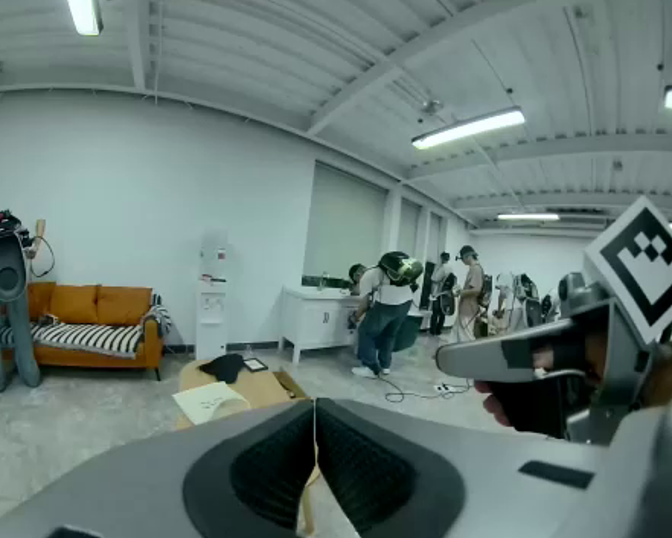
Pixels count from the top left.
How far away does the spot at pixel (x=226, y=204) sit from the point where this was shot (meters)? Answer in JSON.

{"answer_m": 2.25}

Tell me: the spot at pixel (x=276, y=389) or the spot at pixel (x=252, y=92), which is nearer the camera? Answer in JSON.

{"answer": "spot at pixel (x=276, y=389)"}

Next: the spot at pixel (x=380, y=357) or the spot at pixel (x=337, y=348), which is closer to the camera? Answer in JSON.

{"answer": "spot at pixel (x=380, y=357)"}

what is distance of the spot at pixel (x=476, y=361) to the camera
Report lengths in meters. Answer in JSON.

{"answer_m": 0.15}

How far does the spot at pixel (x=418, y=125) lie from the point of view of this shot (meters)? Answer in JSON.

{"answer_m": 2.52}

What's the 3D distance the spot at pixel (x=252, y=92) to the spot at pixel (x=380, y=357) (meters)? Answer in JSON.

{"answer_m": 3.17}

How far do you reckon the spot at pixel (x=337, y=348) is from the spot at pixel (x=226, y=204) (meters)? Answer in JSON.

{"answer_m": 2.26}

